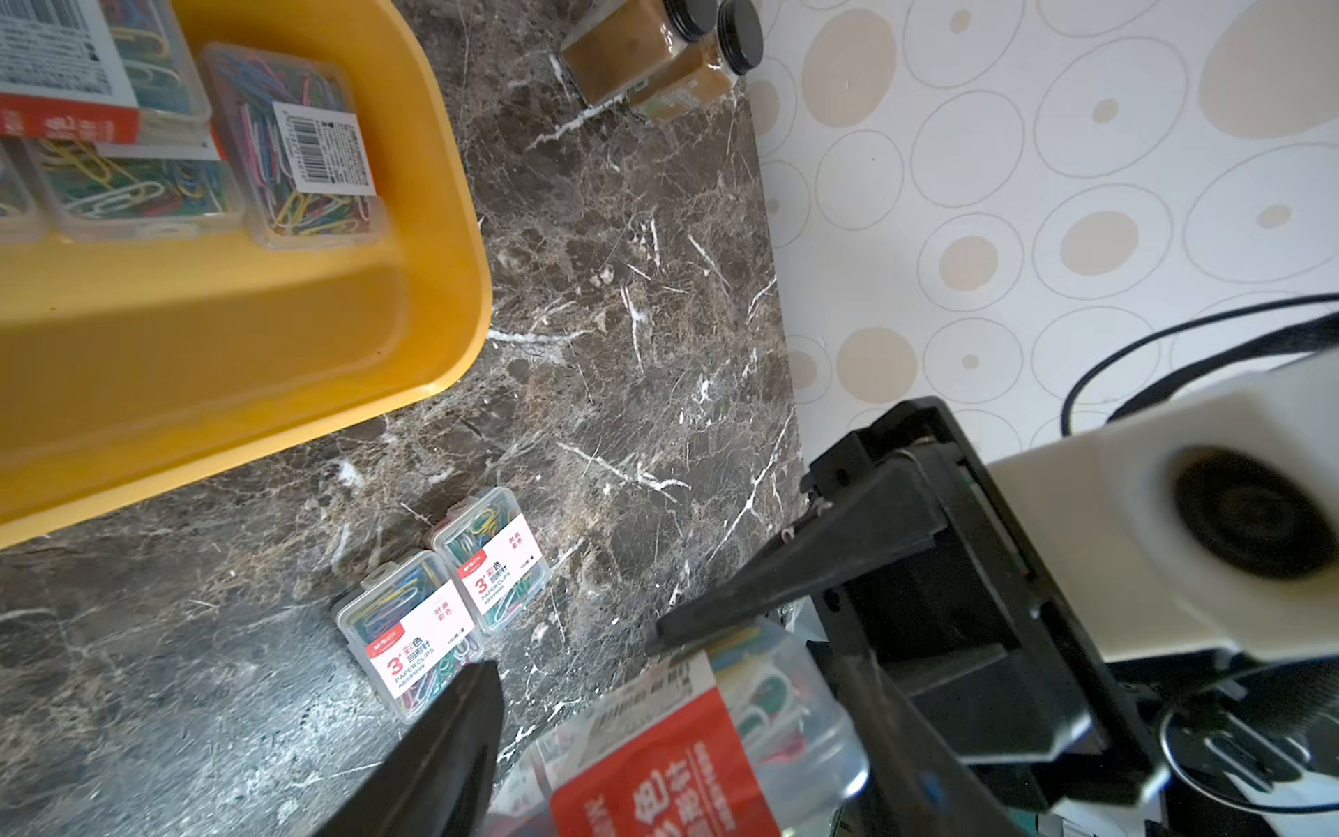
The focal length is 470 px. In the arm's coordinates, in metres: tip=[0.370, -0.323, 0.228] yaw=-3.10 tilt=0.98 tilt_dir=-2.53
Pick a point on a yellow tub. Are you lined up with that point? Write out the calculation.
Yellow tub: at (188, 356)
Spot straight below the gripper: (663, 683)
Gap right in the image ≈ -0.046 m
Gap up in the image ≈ 0.075 m
Image right, in the arm's axes = (cos(yaw), sin(yaw)) = (cos(-3.10), sin(-3.10)) = (-0.999, -0.042)
Image up, in the arm's axes = (-sin(yaw), cos(yaw)) = (0.042, -0.999)
Move = gap right * image right + gap up * image up = -0.046 * (-0.999, -0.042) + 0.075 * (0.042, -0.999) = (0.049, -0.073) m
Target = tip + move = (0.370, -0.323) + (0.049, -0.073) = (0.419, -0.396) m
Distance to move = sqrt(0.049^2 + (-0.073)^2) = 0.088 m
Lined up (within 0.02 m)? 0.088 >= 0.02, so no
